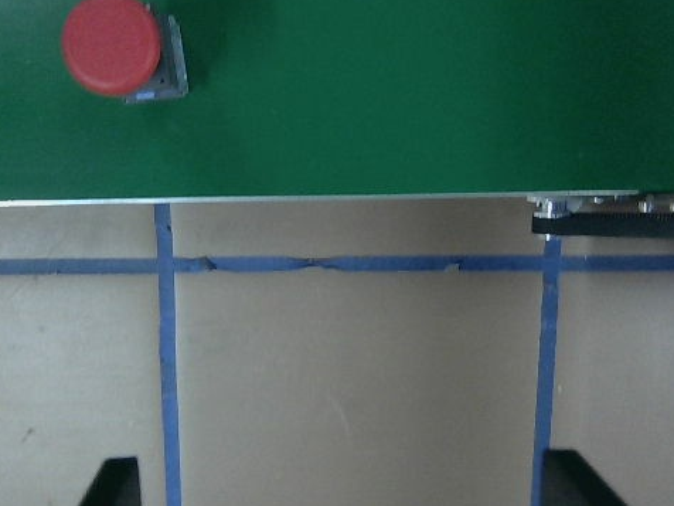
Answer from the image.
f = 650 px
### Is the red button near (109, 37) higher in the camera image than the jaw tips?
Yes.

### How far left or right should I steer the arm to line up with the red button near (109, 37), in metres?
Left by 0.083 m.

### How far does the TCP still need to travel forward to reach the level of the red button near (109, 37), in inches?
About 4.4 in.

